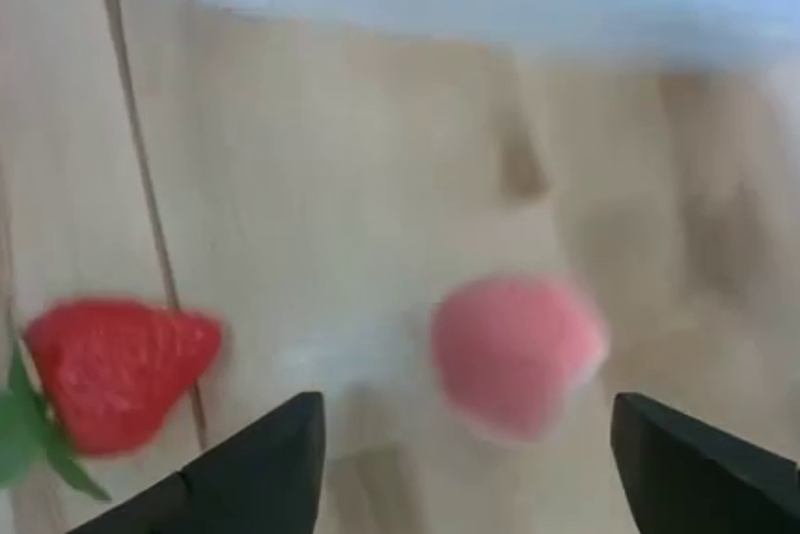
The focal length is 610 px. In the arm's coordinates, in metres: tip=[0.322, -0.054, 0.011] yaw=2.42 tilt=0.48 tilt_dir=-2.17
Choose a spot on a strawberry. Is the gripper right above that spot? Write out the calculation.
Strawberry: pixel (114, 372)
Spot straight below the gripper: (483, 414)
Offset right in the picture ≈ -0.066 m
Offset up in the picture ≈ 0.007 m
Picture right, in the arm's axes = (cos(yaw), sin(yaw)) = (cos(2.42), sin(2.42)) = (-0.751, 0.661)
Picture up, in the arm's axes = (-sin(yaw), cos(yaw)) = (-0.661, -0.751)
Move = offset right × picture right + offset up × picture up = -0.066 × (-0.751, 0.661) + 0.007 × (-0.661, -0.751) = (0.045, -0.049) m
New position = tip + move = (0.322, -0.054) + (0.045, -0.049) = (0.367, -0.103) m
Length of the move = √(0.045² + (-0.049)²) = 0.067 m
Lined up (within 0.02 m)? 0.067 ≥ 0.02, so no
